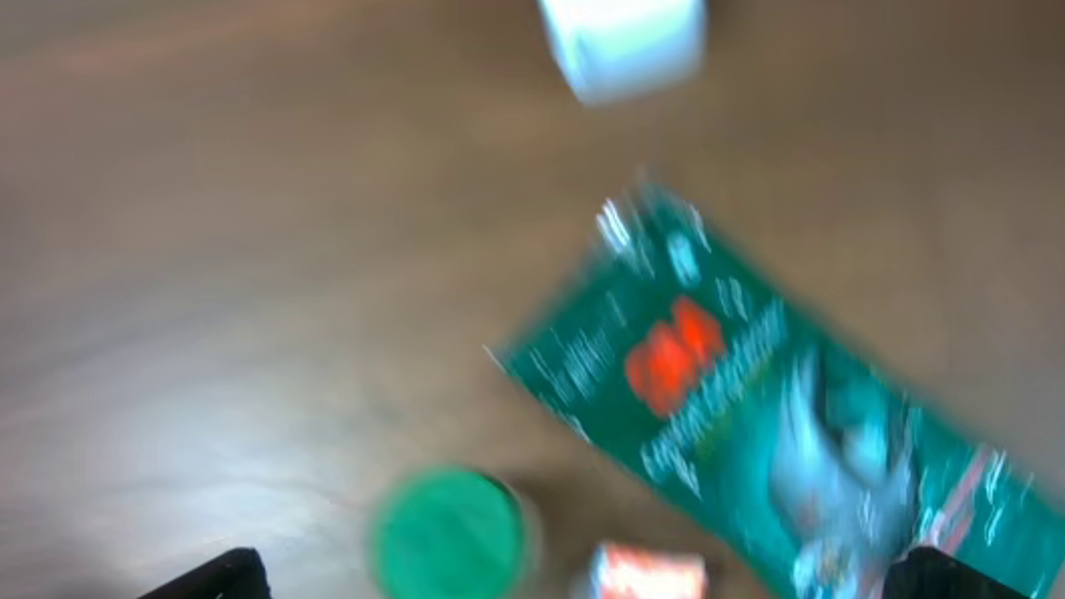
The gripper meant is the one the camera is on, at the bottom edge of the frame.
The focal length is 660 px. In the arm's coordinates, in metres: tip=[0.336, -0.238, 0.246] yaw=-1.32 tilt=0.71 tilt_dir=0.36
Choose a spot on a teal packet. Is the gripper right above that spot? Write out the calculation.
Teal packet: at (700, 378)
Going straight down, the gripper lands at: (631, 537)
Offset right in the picture ≈ 0.036 m
Offset up in the picture ≈ 0.082 m
Picture right, in the arm's axes = (cos(yaw), sin(yaw)) = (cos(-1.32), sin(-1.32)) = (0.248, -0.969)
Picture up, in the arm's axes = (-sin(yaw), cos(yaw)) = (0.969, 0.248)
Move = offset right · picture right + offset up · picture up = 0.036 · (0.248, -0.969) + 0.082 · (0.969, 0.248) = (0.088, -0.015) m
Goal = tip + move = (0.336, -0.238) + (0.088, -0.015) = (0.424, -0.253) m
Length of the move = √(0.088² + (-0.015)²) = 0.089 m
Lined up (within 0.02 m)? 0.089 ≥ 0.02, so no
